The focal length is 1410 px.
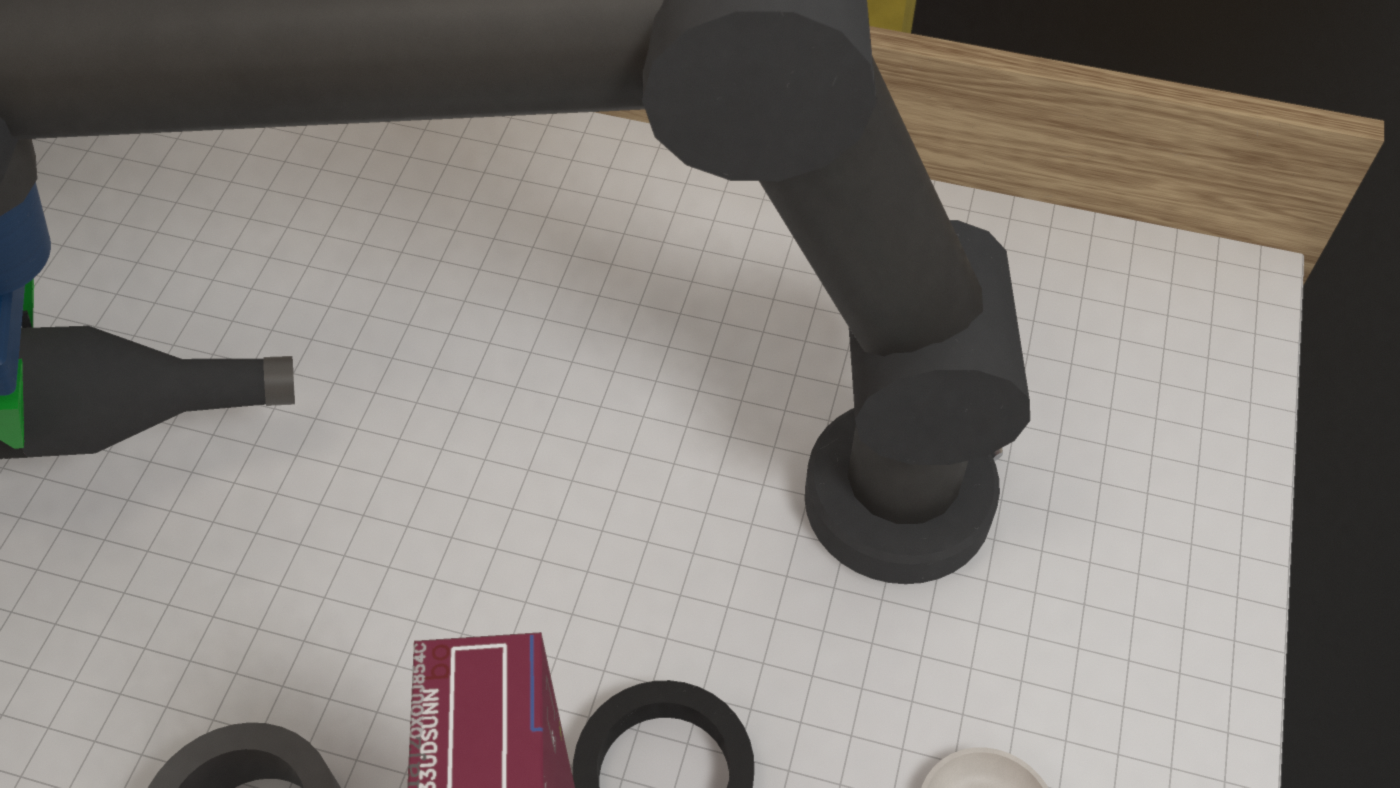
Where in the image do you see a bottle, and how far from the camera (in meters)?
(126,388), 0.815 meters

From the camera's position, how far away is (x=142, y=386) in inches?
32.31

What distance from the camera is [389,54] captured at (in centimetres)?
57.6

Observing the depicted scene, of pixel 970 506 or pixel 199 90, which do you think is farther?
pixel 970 506

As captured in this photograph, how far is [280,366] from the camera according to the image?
85.4 cm

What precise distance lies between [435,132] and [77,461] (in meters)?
0.370

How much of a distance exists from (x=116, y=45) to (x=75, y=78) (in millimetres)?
24

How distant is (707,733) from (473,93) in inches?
16.73

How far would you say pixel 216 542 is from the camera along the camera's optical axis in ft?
2.993

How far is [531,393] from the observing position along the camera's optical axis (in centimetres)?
97.9

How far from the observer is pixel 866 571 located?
2.916ft

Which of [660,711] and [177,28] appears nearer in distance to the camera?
[177,28]

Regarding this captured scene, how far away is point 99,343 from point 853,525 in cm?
46.1

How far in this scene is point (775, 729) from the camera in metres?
0.841

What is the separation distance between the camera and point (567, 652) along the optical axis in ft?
2.851

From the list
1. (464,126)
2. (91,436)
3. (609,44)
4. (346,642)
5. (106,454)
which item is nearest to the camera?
(609,44)

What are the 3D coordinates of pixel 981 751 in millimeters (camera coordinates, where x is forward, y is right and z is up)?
(816, 163, -207)

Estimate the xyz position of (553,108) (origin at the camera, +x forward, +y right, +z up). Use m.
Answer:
(0.597, -0.062, 0.121)
